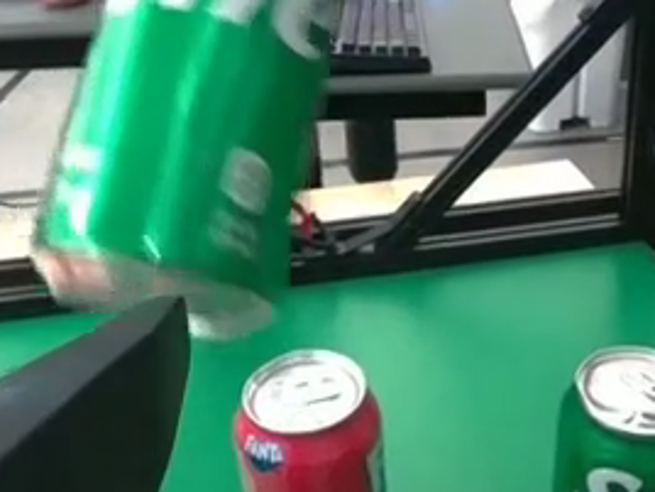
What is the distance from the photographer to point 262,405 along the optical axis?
0.351 metres

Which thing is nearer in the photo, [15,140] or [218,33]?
[218,33]

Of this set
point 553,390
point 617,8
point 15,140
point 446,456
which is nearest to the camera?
point 446,456

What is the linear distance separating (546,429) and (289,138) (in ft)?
1.131

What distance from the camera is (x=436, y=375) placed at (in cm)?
54.6

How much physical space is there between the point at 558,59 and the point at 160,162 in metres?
0.485

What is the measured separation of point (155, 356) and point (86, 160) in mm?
113

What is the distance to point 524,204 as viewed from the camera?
715mm

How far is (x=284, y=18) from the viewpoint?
20.5 cm

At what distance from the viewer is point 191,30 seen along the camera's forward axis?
196mm

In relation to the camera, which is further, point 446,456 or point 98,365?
point 446,456

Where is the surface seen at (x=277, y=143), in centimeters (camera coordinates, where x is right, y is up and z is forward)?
(-1.3, 2.7, 20.5)

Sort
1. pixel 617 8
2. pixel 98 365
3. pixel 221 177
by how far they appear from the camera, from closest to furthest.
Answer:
pixel 98 365 → pixel 221 177 → pixel 617 8

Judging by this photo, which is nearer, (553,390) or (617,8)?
(553,390)

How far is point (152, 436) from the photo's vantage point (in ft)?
0.317

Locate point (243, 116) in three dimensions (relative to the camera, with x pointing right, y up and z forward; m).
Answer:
(-0.021, 0.033, 0.198)

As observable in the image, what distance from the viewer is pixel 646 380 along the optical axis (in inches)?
13.11

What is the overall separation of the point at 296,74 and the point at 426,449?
0.332 metres

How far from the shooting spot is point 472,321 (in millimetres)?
593

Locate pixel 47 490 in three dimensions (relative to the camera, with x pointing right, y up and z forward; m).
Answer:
(-0.025, -0.021, 0.073)

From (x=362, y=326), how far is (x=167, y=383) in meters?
0.507

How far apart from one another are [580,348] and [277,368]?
0.274 metres

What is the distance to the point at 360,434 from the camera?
0.345 metres
